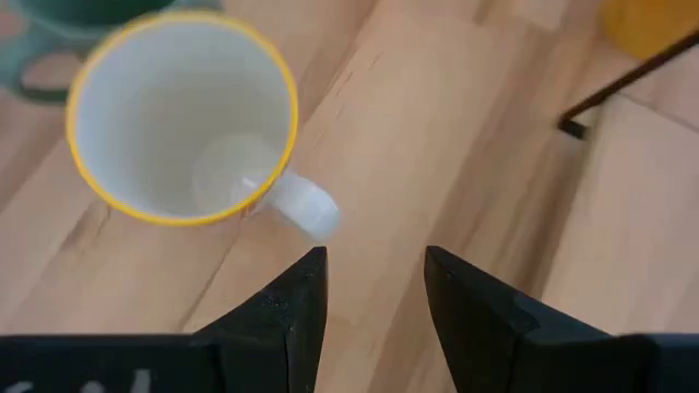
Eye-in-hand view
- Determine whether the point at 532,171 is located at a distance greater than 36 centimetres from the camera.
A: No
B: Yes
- A: No
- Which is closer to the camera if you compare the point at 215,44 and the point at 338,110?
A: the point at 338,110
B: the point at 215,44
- B: the point at 215,44
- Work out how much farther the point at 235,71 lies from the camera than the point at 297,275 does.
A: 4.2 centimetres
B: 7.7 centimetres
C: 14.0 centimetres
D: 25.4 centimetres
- B: 7.7 centimetres
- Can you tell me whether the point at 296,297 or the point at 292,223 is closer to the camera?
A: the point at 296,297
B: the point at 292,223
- A: the point at 296,297
